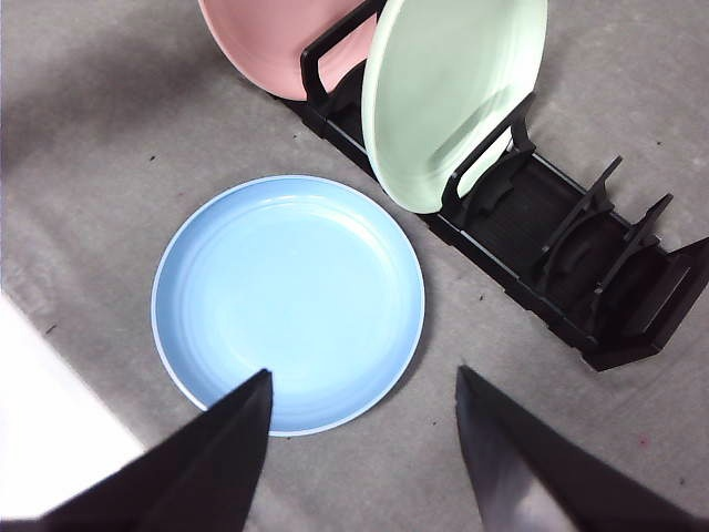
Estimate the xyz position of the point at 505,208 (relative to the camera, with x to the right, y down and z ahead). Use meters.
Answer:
(0.123, -0.048, 0.431)

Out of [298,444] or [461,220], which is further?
[461,220]

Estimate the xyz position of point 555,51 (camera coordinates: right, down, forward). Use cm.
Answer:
(19.3, -21.4, 50.4)

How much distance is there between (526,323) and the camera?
404 millimetres

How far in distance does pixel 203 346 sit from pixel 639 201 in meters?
0.393

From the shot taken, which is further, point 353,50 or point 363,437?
point 353,50

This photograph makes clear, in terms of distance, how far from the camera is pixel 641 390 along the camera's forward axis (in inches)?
15.39

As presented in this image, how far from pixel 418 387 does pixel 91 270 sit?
0.270 m

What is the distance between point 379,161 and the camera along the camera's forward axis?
33.0cm

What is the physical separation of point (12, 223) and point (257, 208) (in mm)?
195

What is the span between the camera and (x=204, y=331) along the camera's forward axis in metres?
0.376

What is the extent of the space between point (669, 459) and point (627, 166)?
9.94 inches

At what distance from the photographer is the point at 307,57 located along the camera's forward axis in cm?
39.3

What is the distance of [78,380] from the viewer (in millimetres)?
364

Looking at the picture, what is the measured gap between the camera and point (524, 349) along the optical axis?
0.396m

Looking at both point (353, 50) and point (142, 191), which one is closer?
point (142, 191)

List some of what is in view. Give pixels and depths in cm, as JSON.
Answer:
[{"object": "table", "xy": [101, 145], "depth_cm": 43.2}]

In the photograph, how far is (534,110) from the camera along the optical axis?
478mm
